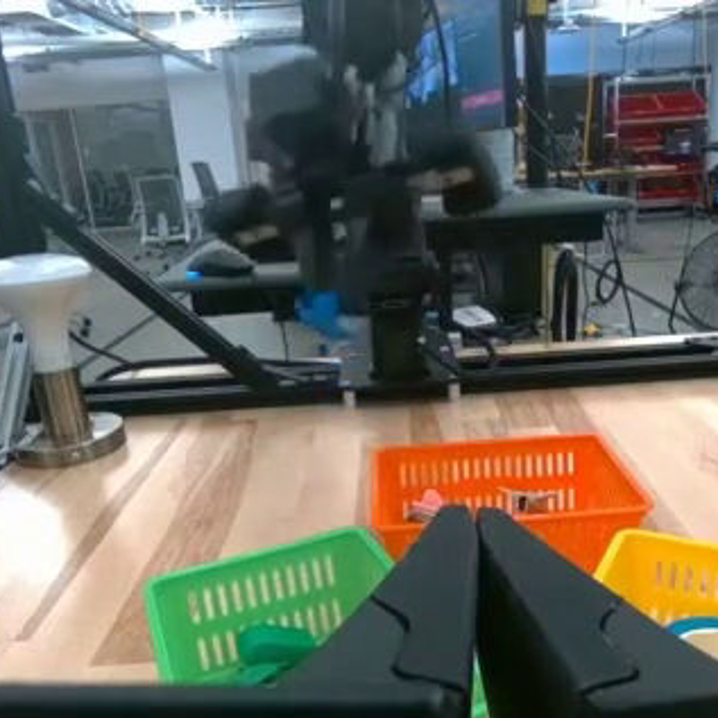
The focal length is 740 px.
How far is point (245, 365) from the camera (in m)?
0.759
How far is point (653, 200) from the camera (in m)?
4.155
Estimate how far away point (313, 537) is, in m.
0.380
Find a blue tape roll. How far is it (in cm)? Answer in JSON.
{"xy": [712, 626], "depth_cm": 33.7}
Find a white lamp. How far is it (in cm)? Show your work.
Location: (28, 284)
Endpoints: (28, 256), (72, 462)
Apparent size = sqrt((72 - 28)^2 + (462 - 256)^2) = 211 px
True size ≈ 18.1 cm
Distance = focal length * true size / apparent size = 740 * 18.1 / 211 = 63.5 cm
